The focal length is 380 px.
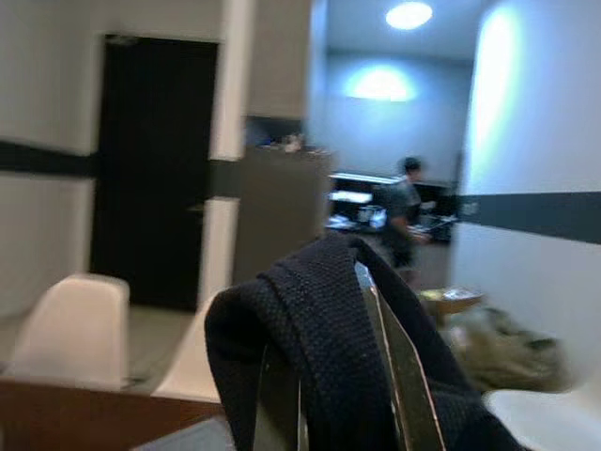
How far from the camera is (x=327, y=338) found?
6.9cm

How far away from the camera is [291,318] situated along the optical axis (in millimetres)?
70

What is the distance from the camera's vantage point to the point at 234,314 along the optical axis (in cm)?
8.6

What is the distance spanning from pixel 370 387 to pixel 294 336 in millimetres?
15

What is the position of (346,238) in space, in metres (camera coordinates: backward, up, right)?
(-0.095, -0.004, 0.010)

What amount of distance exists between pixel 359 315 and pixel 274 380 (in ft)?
0.06

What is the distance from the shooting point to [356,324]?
72 millimetres

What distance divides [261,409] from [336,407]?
14mm

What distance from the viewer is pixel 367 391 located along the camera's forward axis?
6.5cm

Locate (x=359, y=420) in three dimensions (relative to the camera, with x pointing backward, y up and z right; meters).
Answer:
(-0.064, -0.033, 0.009)

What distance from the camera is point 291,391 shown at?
0.216 ft

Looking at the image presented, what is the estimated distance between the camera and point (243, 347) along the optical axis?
87 mm

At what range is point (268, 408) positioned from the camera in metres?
0.07

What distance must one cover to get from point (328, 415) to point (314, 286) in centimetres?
2.4

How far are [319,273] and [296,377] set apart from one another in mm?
23

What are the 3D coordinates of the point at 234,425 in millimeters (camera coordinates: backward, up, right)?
(-84, -44, -15)

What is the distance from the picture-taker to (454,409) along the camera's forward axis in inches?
2.88
